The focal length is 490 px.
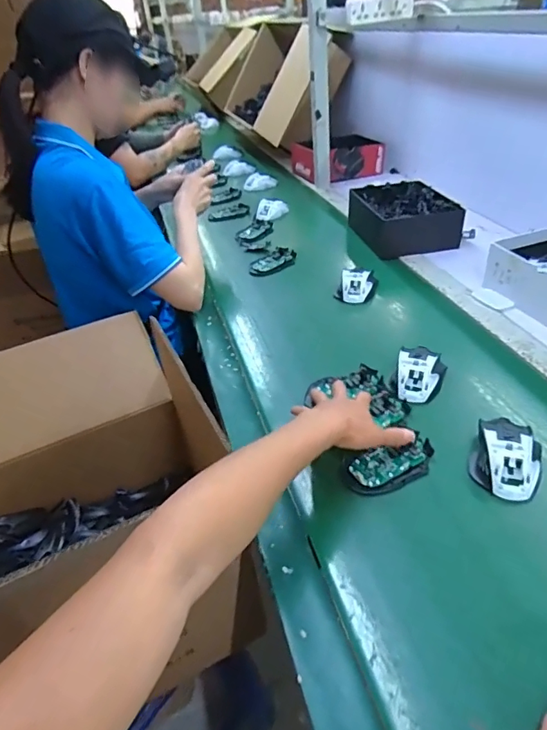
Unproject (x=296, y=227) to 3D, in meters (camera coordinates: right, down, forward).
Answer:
(0.057, -0.340, 1.208)

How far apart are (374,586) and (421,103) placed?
135.7 centimetres

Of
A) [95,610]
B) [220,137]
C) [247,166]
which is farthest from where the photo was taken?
[220,137]

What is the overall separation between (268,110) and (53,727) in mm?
1738

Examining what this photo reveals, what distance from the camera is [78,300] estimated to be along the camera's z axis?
0.96 meters

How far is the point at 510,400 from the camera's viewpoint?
0.65 m

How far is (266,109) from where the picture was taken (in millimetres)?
1639

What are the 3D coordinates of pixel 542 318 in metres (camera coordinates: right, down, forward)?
(0.441, -0.076, 0.799)

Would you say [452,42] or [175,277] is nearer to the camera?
[175,277]

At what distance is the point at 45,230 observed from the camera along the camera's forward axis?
92.5 cm

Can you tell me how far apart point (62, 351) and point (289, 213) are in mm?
719

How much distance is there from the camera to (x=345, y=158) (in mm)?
1470

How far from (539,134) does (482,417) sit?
1.01 meters

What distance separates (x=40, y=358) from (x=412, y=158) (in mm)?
1219

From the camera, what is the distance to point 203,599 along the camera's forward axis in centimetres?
63.5

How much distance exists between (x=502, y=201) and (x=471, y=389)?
3.223ft

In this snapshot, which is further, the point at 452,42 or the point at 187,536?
the point at 452,42

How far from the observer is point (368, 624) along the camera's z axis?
17.35 inches

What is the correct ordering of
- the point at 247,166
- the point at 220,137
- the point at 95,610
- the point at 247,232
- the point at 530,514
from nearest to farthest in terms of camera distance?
1. the point at 95,610
2. the point at 530,514
3. the point at 247,232
4. the point at 247,166
5. the point at 220,137

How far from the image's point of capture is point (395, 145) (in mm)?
1507

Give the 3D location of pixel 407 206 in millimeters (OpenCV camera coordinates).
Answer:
(294, -349, 1073)

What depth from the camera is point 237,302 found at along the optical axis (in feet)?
3.13

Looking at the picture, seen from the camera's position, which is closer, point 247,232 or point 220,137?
point 247,232
